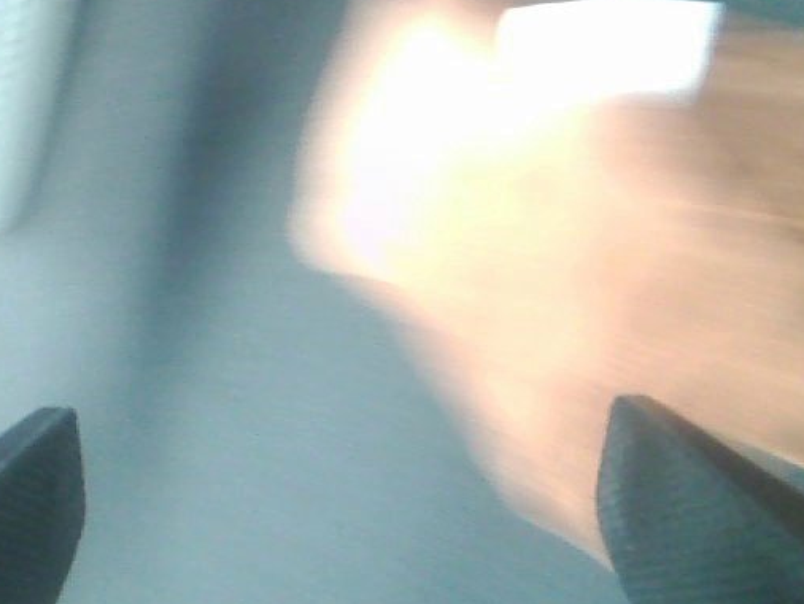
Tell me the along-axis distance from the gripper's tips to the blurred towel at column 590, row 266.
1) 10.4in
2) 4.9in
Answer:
2)
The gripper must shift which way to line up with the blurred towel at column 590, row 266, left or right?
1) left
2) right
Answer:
2)
